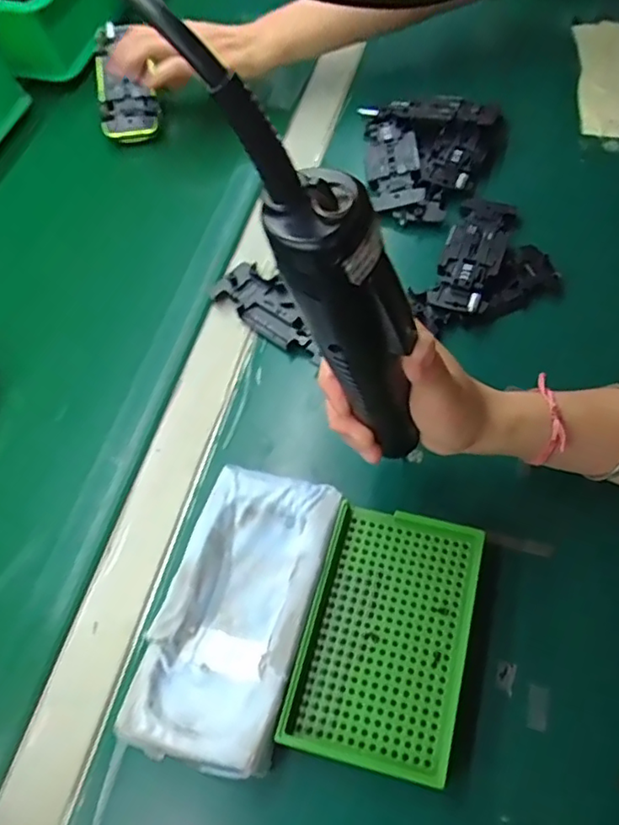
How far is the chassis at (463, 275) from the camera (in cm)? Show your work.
Endpoints: (509, 205), (433, 333)
Actual size ≈ 12.1 cm
Apparent size = sqrt((509 - 433)^2 + (333 - 205)^2) = 149 px
Focal length ≈ 590 px
Depth = focal length * actual size / apparent size = 590 * 12.1 / 149 = 47.9 cm
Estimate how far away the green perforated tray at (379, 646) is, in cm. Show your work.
Endpoints: (422, 516), (360, 768)
Actual size ≈ 14.9 cm
Apparent size = sqrt((422 - 360)^2 + (768 - 516)^2) = 260 px
Depth = focal length * actual size / apparent size = 590 * 14.9 / 260 = 33.8 cm
